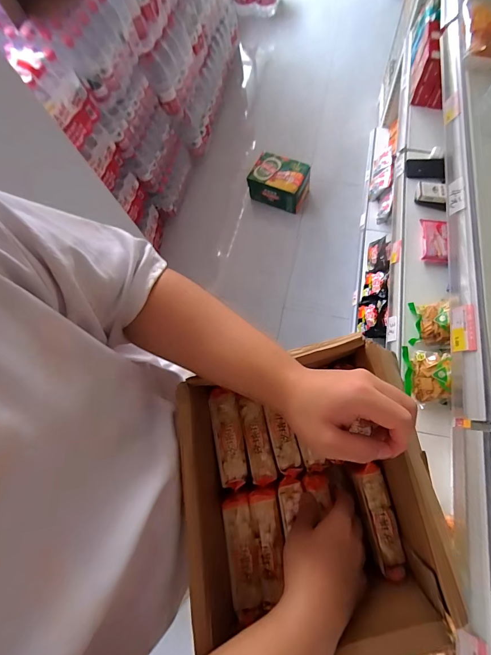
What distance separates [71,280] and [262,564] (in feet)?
1.238

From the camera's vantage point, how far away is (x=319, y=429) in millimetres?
299

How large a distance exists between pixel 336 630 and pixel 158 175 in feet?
5.175

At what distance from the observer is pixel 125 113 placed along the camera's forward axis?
1.215 meters

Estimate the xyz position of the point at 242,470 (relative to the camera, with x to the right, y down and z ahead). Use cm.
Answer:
(0.4, 17.2, 44.9)

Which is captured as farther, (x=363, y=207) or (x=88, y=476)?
(x=363, y=207)

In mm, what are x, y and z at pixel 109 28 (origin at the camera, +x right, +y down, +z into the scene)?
(-431, -985, 998)

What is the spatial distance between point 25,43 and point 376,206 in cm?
137.3

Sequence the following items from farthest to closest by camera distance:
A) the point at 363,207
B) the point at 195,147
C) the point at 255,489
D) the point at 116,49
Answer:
1. the point at 195,147
2. the point at 363,207
3. the point at 116,49
4. the point at 255,489

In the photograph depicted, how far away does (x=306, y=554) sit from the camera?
1.136ft

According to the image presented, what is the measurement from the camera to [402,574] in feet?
1.328

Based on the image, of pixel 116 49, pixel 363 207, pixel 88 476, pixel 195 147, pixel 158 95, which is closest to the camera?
pixel 88 476

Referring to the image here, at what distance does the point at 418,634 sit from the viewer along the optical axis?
0.323 meters

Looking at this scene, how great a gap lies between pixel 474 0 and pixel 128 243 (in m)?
0.869

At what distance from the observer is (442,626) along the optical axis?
0.320m

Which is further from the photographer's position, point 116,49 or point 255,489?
point 116,49

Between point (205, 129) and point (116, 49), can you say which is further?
point (205, 129)

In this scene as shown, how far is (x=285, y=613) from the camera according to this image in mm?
320

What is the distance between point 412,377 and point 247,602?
576mm

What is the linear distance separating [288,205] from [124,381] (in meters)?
1.472

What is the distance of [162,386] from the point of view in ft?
1.493

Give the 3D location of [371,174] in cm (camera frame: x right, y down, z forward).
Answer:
(64.8, -78.3, 146.9)

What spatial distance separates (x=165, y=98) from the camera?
135.0 centimetres
